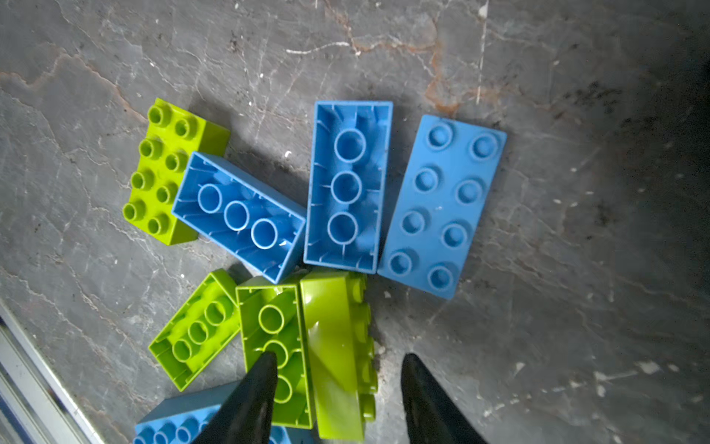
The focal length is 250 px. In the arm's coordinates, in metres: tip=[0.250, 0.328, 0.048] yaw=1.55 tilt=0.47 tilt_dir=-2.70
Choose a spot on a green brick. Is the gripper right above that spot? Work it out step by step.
Green brick: at (334, 330)
Going straight down, the gripper lands at: (340, 355)
Error right in the image: about -0.002 m
Error up in the image: about 0.009 m
Image right, in the arm's axes = (cos(yaw), sin(yaw)) = (cos(1.55), sin(1.55)) = (0.021, 1.000)
Image up, in the arm's axes = (-sin(yaw), cos(yaw)) = (-1.000, 0.021)
Move = error right * image right + error up * image up = -0.002 * (0.021, 1.000) + 0.009 * (-1.000, 0.021) = (-0.009, -0.002) m
New position = tip + move = (0.250, 0.328) + (-0.009, -0.002) = (0.241, 0.326) m
Length of the move = sqrt((-0.009)^2 + (-0.002)^2) = 0.009 m
Lined up (within 0.02 m)? 0.009 < 0.02, so yes
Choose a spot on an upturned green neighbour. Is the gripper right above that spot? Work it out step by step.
Upturned green neighbour: at (271, 319)
Going straight down, the gripper lands at: (340, 355)
Error right in the image: about -0.037 m
Error up in the image: about 0.005 m
Image right, in the arm's axes = (cos(yaw), sin(yaw)) = (cos(1.55), sin(1.55)) = (0.021, 1.000)
Image up, in the arm's axes = (-sin(yaw), cos(yaw)) = (-1.000, 0.021)
Move = error right * image right + error up * image up = -0.037 * (0.021, 1.000) + 0.005 * (-1.000, 0.021) = (-0.006, -0.037) m
New position = tip + move = (0.250, 0.328) + (-0.006, -0.037) = (0.244, 0.291) m
Length of the move = sqrt((-0.006)^2 + (-0.037)^2) = 0.037 m
Lined up (within 0.02 m)? 0.037 >= 0.02, so no
